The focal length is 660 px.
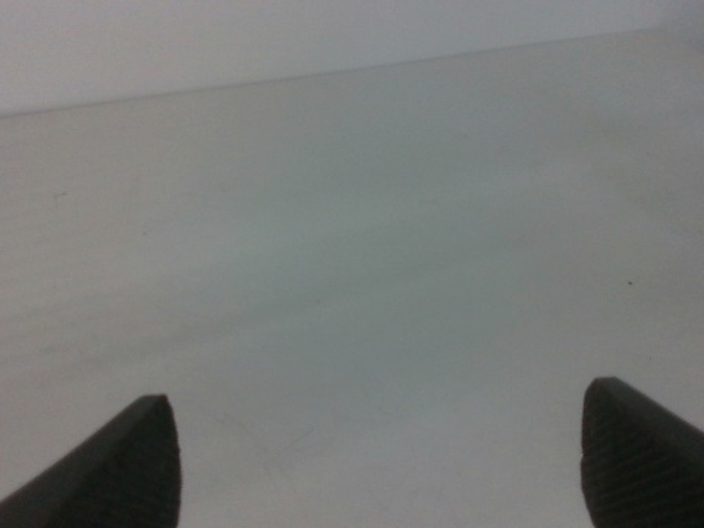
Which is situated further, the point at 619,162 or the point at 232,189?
the point at 619,162

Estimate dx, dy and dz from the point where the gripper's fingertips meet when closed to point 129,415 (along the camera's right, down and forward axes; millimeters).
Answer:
(-41, -7, -14)

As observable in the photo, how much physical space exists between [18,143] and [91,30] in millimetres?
109

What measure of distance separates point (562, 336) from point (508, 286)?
0.053 meters

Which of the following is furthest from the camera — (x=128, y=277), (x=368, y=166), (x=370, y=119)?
(x=370, y=119)

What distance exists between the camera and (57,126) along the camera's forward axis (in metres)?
0.560

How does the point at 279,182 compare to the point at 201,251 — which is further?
the point at 279,182

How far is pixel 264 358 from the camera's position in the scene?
40.0cm

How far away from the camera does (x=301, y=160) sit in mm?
559

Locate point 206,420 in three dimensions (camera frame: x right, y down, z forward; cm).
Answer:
(-7.9, 8.5, 36.5)

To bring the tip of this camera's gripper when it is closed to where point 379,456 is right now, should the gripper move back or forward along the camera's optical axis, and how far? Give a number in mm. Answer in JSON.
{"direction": "forward", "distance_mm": 236}

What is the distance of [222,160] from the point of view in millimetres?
548

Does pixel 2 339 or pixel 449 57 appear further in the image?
pixel 449 57

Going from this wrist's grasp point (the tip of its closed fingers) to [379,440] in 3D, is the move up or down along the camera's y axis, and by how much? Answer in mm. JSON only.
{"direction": "down", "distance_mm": 66}

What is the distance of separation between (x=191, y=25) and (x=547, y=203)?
0.337 meters

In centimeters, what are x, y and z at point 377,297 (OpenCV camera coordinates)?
(1.7, 2.2, 44.6)

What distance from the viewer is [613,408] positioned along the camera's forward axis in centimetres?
10.5

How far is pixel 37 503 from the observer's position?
0.269 feet

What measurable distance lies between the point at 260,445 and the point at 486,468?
0.121 metres

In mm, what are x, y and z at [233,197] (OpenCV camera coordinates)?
(-91, -51, 514)

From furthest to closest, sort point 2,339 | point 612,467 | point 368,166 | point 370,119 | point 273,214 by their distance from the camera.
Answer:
point 370,119 → point 368,166 → point 273,214 → point 2,339 → point 612,467

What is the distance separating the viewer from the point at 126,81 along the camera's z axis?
0.586m

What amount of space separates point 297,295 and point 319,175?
0.461 ft

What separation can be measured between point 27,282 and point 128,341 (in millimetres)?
86

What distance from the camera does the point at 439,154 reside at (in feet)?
1.914

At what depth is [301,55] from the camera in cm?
63.6

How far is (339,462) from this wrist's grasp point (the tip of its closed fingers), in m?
0.244
